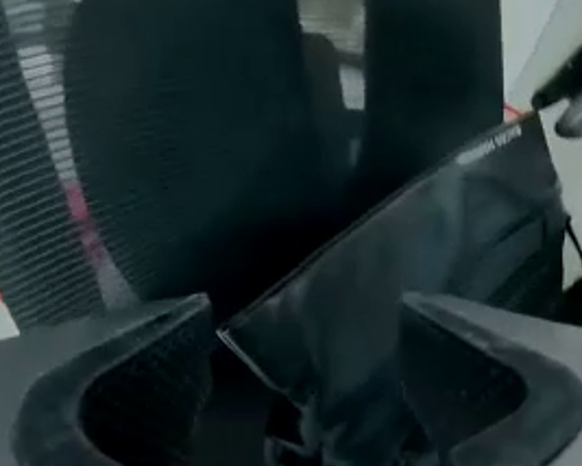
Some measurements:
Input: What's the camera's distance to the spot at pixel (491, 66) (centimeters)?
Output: 27.0 cm
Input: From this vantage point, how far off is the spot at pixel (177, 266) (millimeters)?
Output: 180 mm
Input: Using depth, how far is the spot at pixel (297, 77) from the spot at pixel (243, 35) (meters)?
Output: 0.041 m
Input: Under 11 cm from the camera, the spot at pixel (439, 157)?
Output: no
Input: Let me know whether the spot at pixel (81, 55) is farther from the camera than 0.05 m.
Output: yes
